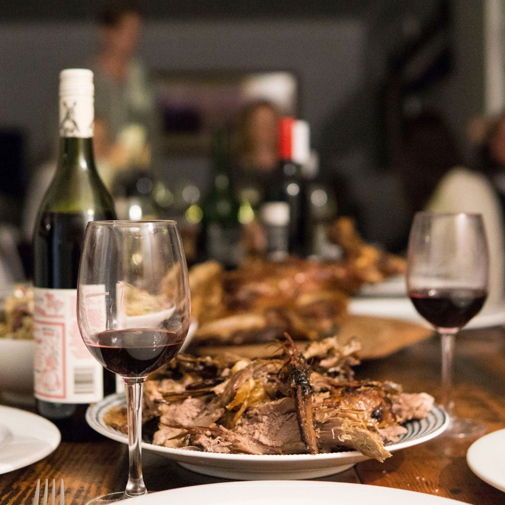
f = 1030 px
Any idea how wide the red wine glass @ (449, 288) is in inches?

2.8 in

What is the length of the white dinner plate @ (267, 462) at its widest or tallest, whichever is longer in inches?

10.0 in

Length of the wine bottle @ (61, 265) (longest side) in inches?

12.2 in

Give me the longest visible dimension of the shredded roast meat @ (275, 403). Measure in inches.

9.5 in

Estimate, in the real 3D scene, the distance from the red wine glass @ (449, 288) to the wine bottle @ (61, 265). Measure in inches.

13.7 in

